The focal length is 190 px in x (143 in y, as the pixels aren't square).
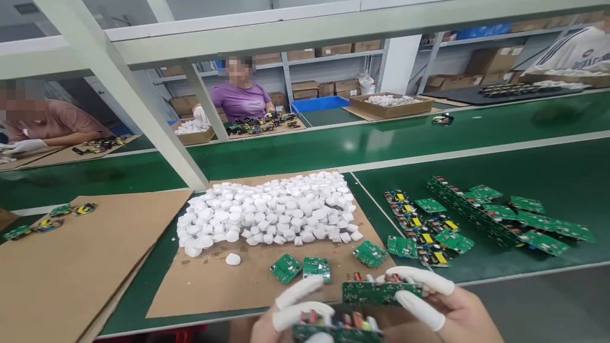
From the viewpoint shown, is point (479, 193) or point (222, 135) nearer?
point (479, 193)

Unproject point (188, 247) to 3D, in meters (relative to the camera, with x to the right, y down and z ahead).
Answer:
(-0.211, 0.182, 0.328)

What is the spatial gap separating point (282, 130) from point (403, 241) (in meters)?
0.762

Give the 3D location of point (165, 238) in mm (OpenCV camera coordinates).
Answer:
(-296, 189, 379)

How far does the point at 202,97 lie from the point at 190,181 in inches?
19.41

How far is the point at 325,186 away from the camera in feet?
1.322

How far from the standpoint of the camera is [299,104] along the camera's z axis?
199.3 centimetres

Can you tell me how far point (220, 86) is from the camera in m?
1.152

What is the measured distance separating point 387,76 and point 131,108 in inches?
140.81

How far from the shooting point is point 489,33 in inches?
97.55

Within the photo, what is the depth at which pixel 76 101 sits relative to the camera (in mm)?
4511

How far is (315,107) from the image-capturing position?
1.962 metres

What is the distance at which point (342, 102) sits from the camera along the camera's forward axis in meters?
1.854

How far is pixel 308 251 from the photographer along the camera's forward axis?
337 mm

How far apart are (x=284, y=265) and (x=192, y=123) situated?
113.3 centimetres

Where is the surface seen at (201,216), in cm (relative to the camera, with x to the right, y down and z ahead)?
(-19.0, 11.1, 33.4)

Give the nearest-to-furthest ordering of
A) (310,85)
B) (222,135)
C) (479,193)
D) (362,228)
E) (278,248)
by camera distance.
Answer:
(278,248) → (362,228) → (479,193) → (222,135) → (310,85)

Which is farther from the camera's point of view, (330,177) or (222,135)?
(222,135)

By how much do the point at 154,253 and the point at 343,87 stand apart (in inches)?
140.66

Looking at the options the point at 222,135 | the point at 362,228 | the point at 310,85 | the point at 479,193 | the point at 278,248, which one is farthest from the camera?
the point at 310,85

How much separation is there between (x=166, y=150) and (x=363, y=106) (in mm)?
1001

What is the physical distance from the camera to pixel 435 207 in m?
0.404
